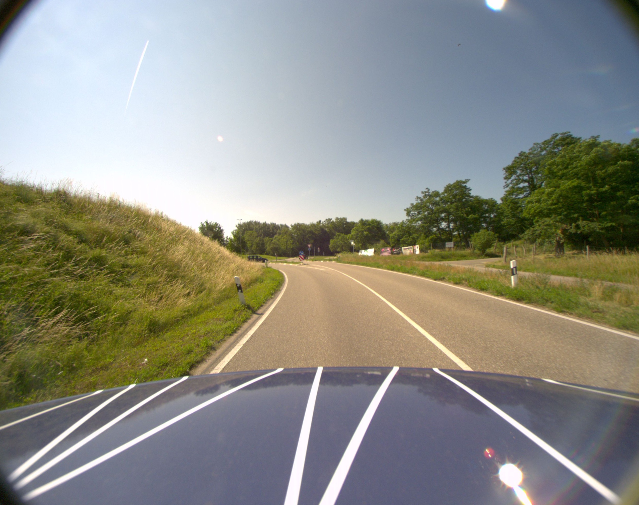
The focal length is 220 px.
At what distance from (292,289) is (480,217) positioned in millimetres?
76308

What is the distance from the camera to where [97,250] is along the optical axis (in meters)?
7.88

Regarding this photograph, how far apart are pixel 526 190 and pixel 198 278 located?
66.0 metres

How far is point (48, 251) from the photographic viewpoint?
606 cm

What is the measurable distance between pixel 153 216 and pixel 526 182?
7010 centimetres

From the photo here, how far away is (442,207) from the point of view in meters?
60.7

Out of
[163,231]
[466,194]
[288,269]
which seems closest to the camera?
[163,231]

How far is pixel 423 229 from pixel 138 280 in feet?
227

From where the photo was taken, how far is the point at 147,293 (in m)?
7.04

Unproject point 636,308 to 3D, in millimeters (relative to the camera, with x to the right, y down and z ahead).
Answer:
(7289, 1231, 5173)

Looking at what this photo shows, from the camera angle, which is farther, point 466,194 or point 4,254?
point 466,194

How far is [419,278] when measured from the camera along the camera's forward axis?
11.8 metres

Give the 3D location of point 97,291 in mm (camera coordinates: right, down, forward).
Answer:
(-4949, 799, 4960)

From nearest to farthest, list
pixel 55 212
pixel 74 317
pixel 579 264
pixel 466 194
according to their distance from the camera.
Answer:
pixel 74 317 < pixel 55 212 < pixel 579 264 < pixel 466 194

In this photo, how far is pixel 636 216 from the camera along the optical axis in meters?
22.7

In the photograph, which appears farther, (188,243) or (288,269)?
(288,269)

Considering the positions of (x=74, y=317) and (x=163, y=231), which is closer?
(x=74, y=317)

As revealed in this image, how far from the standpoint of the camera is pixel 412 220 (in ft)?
218

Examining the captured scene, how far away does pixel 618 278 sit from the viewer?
10.8 meters

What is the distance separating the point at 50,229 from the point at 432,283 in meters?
13.4

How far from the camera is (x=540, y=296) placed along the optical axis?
6.37m

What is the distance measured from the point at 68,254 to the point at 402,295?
1017 cm

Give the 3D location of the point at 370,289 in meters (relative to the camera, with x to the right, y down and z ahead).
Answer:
(2.08, 1.43, 9.38)
